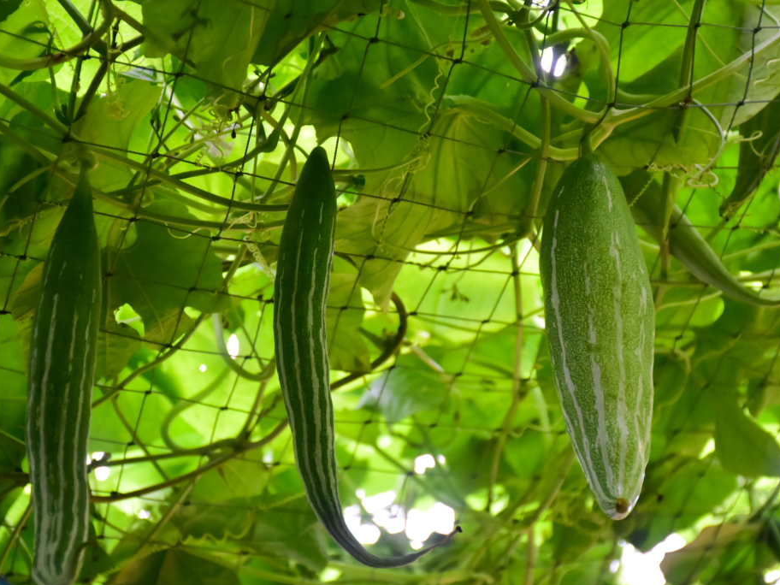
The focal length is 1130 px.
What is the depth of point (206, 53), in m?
0.86
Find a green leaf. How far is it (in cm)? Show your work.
Location: (166, 280)
Opposite edges: (107, 275), (221, 286)
Apparent span = sqrt((221 - 107)**2 + (286 - 275)**2) = 115 px
Actual span ~ 10.5 cm
Distance = focal length * actual span / apparent span = 1130 * 10.5 / 115 = 103.2 cm
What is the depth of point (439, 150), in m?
1.01
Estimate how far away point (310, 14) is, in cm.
88.3
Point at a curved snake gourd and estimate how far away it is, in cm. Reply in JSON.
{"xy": [64, 394], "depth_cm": 75.4}
